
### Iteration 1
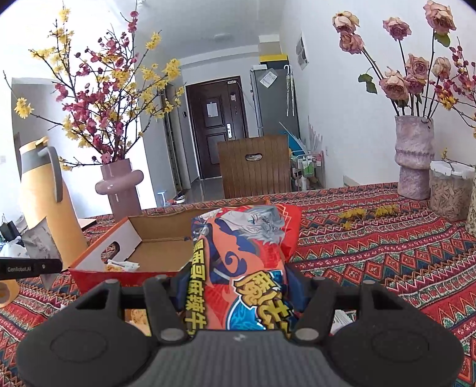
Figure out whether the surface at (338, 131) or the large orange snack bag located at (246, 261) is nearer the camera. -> Of the large orange snack bag located at (246, 261) and the surface at (338, 131), the one in front from the camera's view is the large orange snack bag located at (246, 261).

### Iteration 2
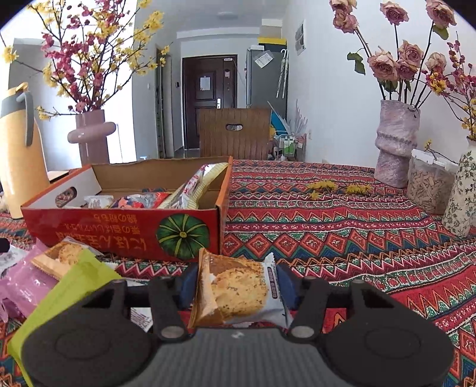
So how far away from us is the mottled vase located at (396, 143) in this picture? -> The mottled vase located at (396, 143) sits 45.1 cm from the camera.
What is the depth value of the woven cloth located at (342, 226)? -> The camera's distance to the woven cloth located at (342, 226) comes out to 31.2 cm.

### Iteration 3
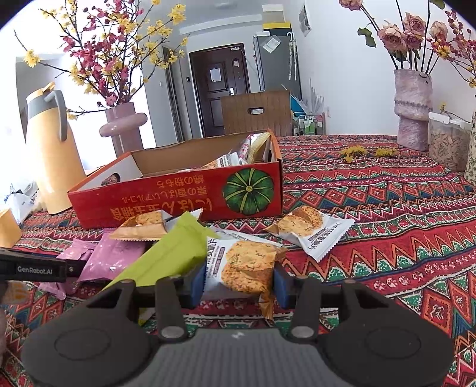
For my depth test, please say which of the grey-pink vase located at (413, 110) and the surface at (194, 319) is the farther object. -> Of the pair the grey-pink vase located at (413, 110) and the surface at (194, 319), the one farther out is the grey-pink vase located at (413, 110).
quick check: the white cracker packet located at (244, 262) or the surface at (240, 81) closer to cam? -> Of the surface at (240, 81) and the white cracker packet located at (244, 262), the one nearer the lens is the white cracker packet located at (244, 262).
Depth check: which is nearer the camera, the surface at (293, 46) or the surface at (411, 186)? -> Out of the surface at (293, 46) and the surface at (411, 186), closest to the camera is the surface at (411, 186).
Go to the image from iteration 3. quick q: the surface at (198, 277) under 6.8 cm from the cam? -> No
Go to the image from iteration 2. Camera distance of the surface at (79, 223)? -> Seen from the camera, the surface at (79, 223) lies at a depth of 21.9 cm.

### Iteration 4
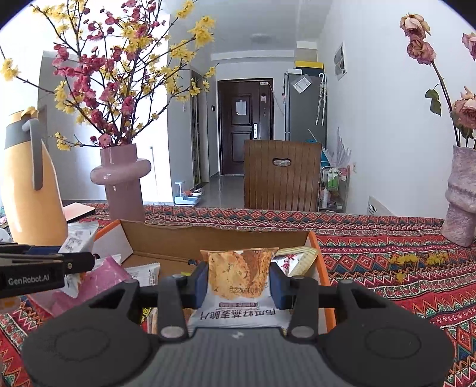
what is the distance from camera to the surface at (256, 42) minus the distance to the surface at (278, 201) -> The surface at (256, 42) sits deeper in the scene than the surface at (278, 201), by 198.1 cm.
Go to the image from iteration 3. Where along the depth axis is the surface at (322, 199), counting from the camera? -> By my estimate, the surface at (322, 199) is 28.9 cm from the camera.

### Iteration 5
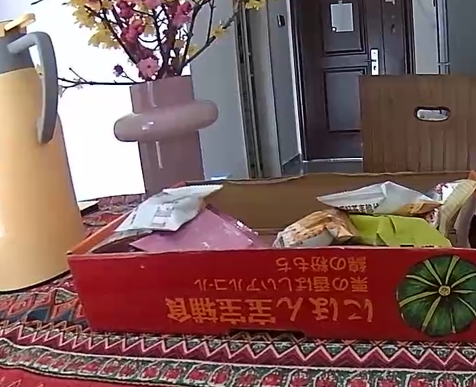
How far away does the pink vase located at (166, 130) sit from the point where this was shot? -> By my estimate, the pink vase located at (166, 130) is 66.4 cm from the camera.
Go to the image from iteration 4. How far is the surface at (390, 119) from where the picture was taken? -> From the lens, the surface at (390, 119) is about 93.9 cm away.
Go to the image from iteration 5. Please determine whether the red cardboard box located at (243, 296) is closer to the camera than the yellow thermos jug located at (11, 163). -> Yes
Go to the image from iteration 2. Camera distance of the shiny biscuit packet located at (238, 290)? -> The picture puts the shiny biscuit packet located at (238, 290) at a depth of 10.6 cm.
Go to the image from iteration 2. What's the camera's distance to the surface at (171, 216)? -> The camera is separated from the surface at (171, 216) by 21.1 cm.
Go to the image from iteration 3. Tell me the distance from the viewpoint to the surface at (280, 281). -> The depth of the surface at (280, 281) is 10.6 cm.
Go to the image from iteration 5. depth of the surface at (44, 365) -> The distance between the lens and the surface at (44, 365) is 35.7 cm.
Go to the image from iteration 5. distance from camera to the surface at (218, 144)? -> The camera's distance to the surface at (218, 144) comes out to 336.9 cm.
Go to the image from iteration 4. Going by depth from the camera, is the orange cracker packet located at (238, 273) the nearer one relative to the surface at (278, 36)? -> Yes
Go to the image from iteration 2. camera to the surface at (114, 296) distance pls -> The surface at (114, 296) is at a depth of 7.2 cm.
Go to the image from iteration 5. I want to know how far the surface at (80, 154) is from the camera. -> The surface at (80, 154) is at a depth of 310.2 cm.
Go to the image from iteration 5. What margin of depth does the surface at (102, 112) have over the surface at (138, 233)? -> Along the optical axis, the surface at (102, 112) lies beyond the surface at (138, 233) by 262.8 cm.
